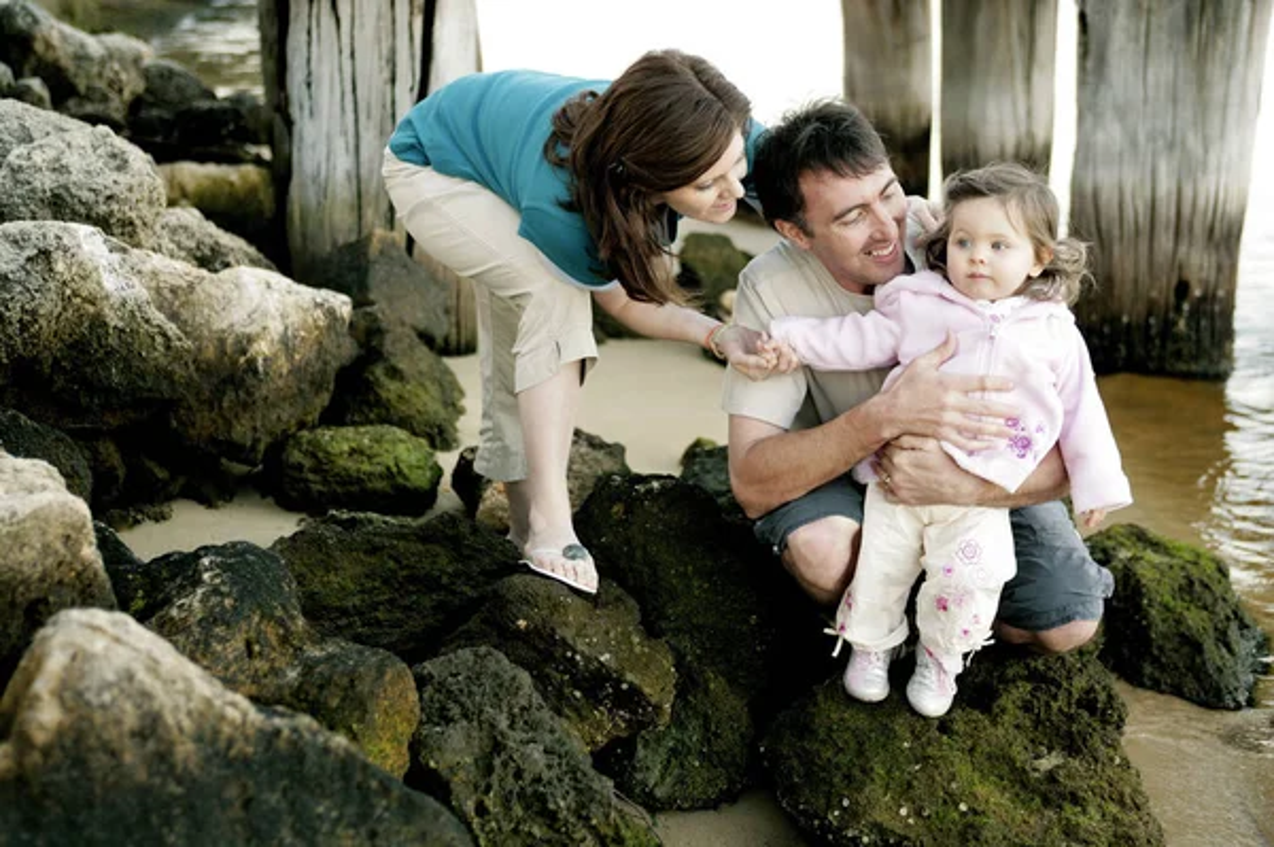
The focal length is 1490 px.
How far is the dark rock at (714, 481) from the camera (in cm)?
471.1
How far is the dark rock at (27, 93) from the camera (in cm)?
704.9
